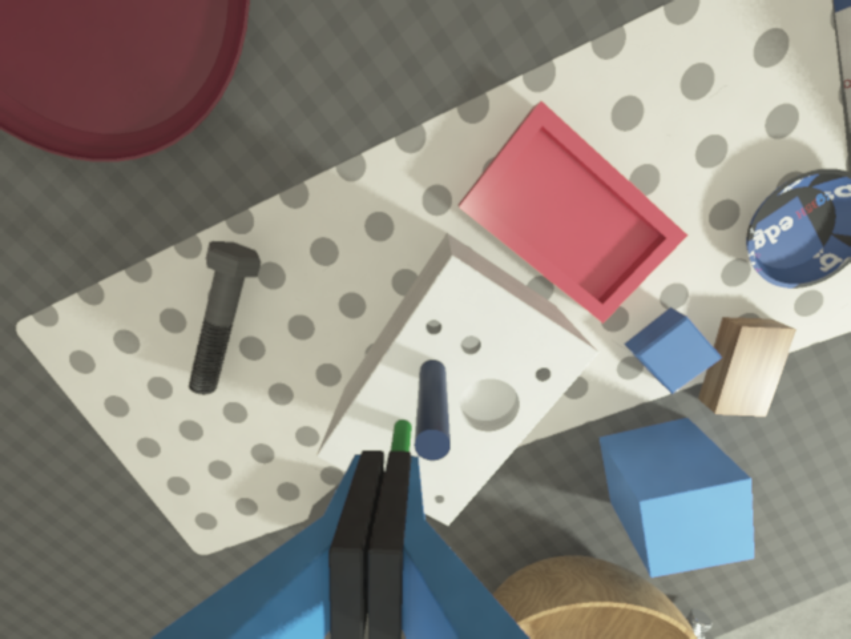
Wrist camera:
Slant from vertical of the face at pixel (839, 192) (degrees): 34
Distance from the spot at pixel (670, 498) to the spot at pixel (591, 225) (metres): 0.15
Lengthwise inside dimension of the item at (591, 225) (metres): 0.09
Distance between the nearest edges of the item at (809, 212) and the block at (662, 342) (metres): 0.04
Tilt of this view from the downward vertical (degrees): 19
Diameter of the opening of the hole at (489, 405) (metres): 0.03
